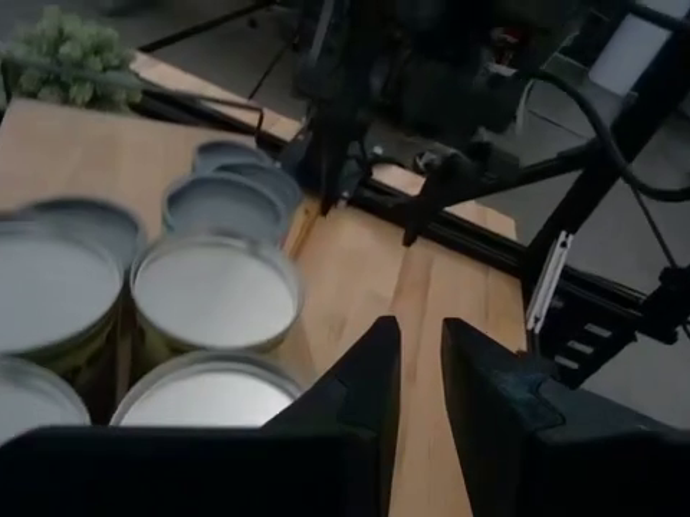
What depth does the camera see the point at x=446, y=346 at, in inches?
4.0in
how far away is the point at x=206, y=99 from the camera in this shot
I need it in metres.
0.789m
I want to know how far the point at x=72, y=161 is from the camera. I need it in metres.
0.365m
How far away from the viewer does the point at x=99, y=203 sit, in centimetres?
26.3cm
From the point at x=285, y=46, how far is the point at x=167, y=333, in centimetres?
390.9cm
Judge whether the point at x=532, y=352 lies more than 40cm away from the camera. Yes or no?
yes
